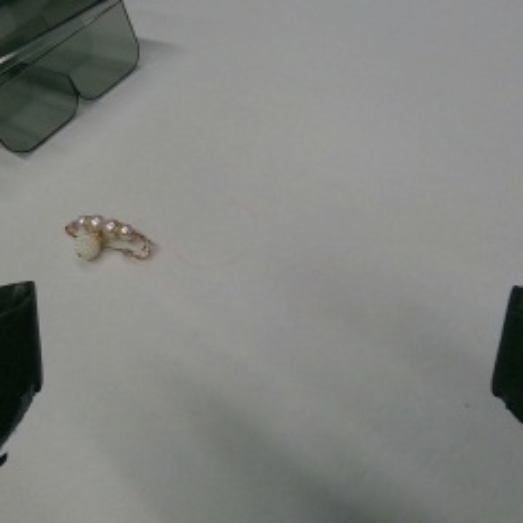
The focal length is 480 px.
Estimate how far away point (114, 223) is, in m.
0.228
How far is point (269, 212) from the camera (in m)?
0.216
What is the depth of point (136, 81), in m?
0.329
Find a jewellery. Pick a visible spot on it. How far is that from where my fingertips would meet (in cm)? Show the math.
Where the fingertips would meet: pixel (254, 289), depth ≈ 11.2 cm
Jewellery: pixel (96, 234), depth ≈ 22.9 cm
Ahead = object depth − fingertip depth = 22.9 − 11.2 = 11.7 cm
Right of the fingertips ≈ -6.7 cm
Down from the fingertips ≈ -2.0 cm
Straight-line distance = √(ahead² + right² + down²) = √(11.7² + (-6.7)² + (-2.0)²) = 13.6 cm
